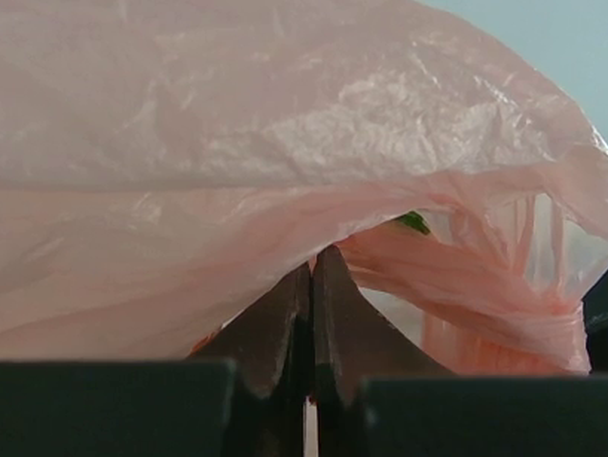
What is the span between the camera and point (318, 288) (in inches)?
4.47

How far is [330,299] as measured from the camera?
10.5cm

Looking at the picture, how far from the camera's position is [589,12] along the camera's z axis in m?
0.673

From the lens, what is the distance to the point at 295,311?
0.101 metres

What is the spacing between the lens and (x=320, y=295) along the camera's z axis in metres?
0.109

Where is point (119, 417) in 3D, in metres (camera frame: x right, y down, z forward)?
(-0.010, 0.010, 0.033)

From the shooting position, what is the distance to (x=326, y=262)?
0.423 ft

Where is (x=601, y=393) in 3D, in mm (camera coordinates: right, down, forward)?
(17, 9, 34)

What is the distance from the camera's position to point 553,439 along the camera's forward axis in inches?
1.26

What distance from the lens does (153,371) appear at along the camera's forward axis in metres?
0.036

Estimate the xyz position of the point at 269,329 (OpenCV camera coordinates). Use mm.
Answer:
(-5, 15, 92)

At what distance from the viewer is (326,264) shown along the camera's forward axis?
0.128 m

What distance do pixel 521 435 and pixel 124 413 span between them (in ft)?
0.072
